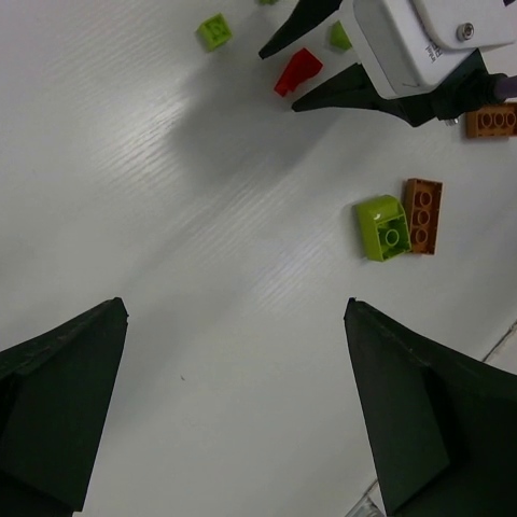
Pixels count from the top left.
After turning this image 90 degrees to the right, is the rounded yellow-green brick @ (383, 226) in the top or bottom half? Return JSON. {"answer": "bottom"}
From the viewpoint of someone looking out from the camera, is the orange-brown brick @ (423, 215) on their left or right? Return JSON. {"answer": "right"}
